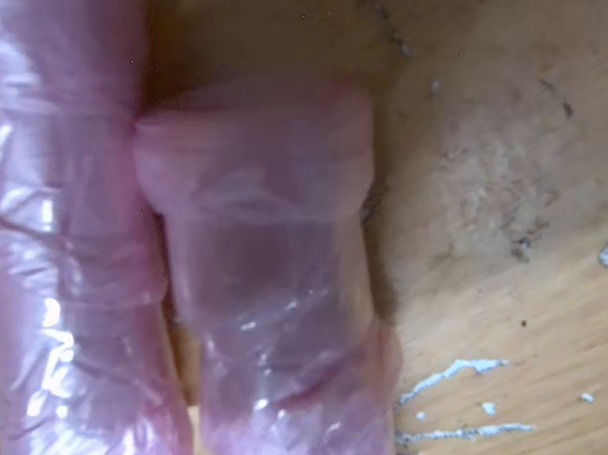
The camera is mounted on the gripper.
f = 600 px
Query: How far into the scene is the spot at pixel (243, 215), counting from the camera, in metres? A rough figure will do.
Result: approx. 0.10 m
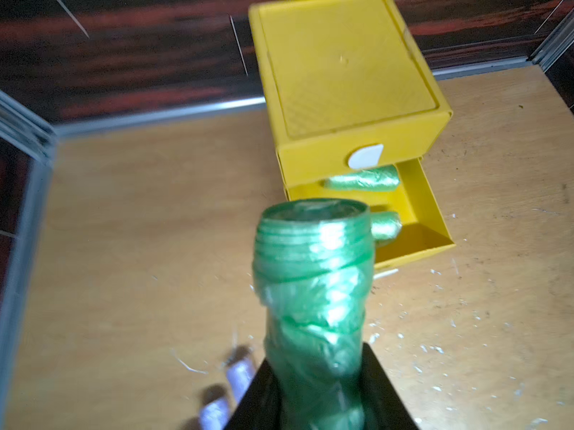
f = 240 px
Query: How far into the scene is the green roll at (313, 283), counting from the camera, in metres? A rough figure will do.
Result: approx. 0.07 m
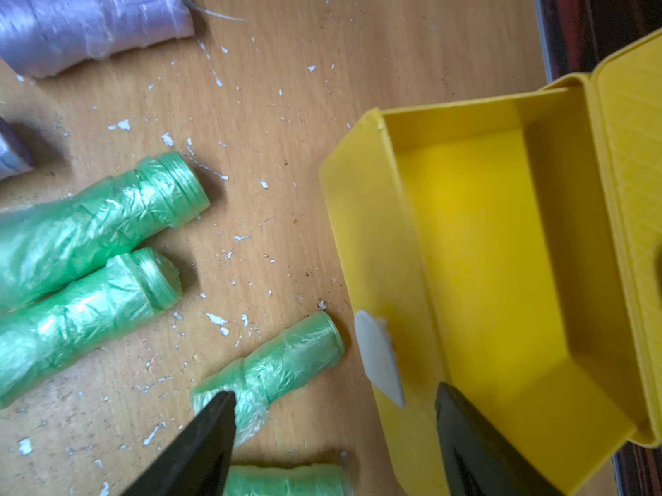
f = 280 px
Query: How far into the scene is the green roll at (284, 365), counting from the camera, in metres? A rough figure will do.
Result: approx. 0.19 m
